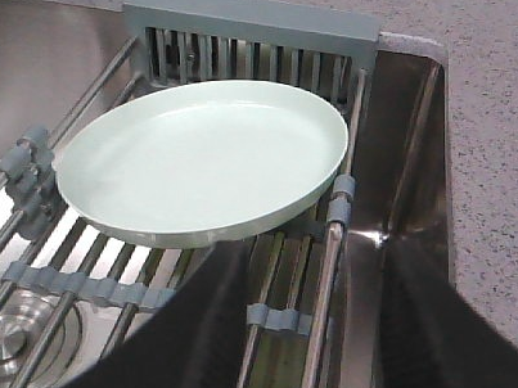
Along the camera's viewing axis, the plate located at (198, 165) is 425 mm out.
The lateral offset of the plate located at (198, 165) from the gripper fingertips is 77 mm left.
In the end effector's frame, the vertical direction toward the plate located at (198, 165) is down.
